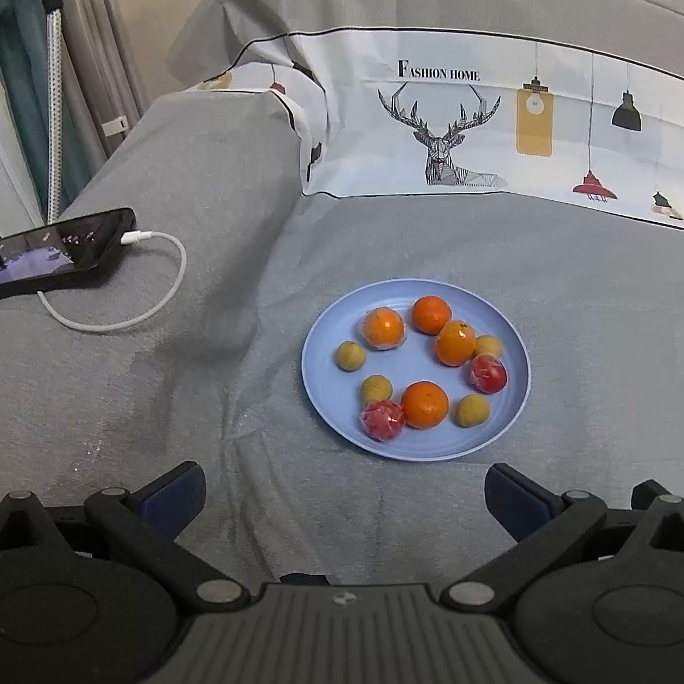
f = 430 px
Were the light blue plate seen at [332, 390] and the red tomato seen at [486, 372] placed side by side, the wider one would be the light blue plate.
If the light blue plate seen at [332, 390] were picked up and set down at the yellow-green round fruit seen at [474, 408], it would have traveled across the image to the right.
Horizontally in the image, the red tomato seen at [486, 372] is, relative to the light blue plate seen at [332, 390], to the right.
